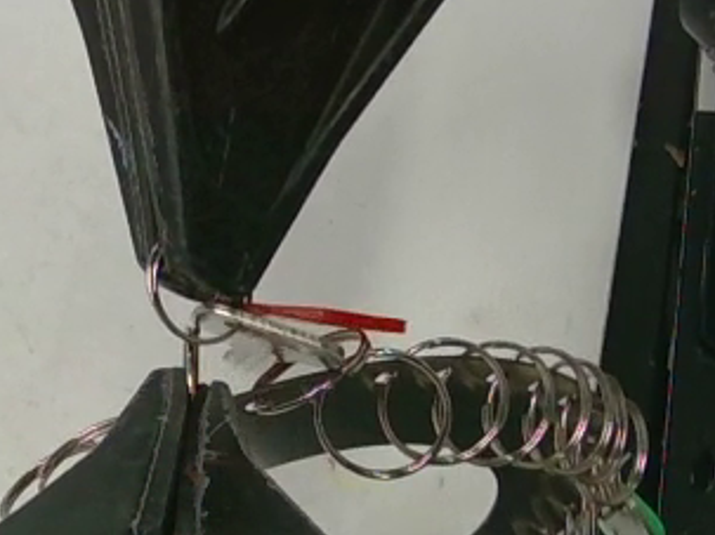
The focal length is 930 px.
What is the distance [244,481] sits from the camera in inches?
3.84

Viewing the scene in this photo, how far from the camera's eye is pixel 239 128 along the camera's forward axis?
136mm

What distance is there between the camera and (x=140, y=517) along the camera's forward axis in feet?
0.282

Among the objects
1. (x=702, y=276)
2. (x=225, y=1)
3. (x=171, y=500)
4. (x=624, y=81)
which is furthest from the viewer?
(x=624, y=81)

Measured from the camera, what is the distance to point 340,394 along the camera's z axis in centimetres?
16.1

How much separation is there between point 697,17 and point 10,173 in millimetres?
400

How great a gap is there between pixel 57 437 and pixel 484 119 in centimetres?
29.0

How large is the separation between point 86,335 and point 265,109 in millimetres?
385

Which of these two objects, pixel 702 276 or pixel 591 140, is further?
pixel 591 140

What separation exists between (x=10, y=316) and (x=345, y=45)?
1.379 ft

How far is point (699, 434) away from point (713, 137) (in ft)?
0.532

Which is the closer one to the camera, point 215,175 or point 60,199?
point 215,175

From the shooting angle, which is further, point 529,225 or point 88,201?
point 88,201

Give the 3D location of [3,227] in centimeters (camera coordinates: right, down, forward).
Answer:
(-21.8, -2.5, 54.9)

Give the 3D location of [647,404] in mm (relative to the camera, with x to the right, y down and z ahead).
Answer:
(125, 60, 427)

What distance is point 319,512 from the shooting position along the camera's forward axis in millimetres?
417

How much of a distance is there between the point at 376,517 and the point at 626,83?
0.914 feet

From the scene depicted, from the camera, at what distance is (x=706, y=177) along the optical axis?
48.6cm

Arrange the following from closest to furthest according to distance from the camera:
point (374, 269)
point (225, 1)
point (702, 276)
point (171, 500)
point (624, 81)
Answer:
point (171, 500)
point (225, 1)
point (702, 276)
point (374, 269)
point (624, 81)

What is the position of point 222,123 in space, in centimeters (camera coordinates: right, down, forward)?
(-2.0, -2.1, 13.4)

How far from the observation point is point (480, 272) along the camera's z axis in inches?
18.79

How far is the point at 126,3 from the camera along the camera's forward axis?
132 millimetres

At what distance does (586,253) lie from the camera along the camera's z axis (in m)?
0.474
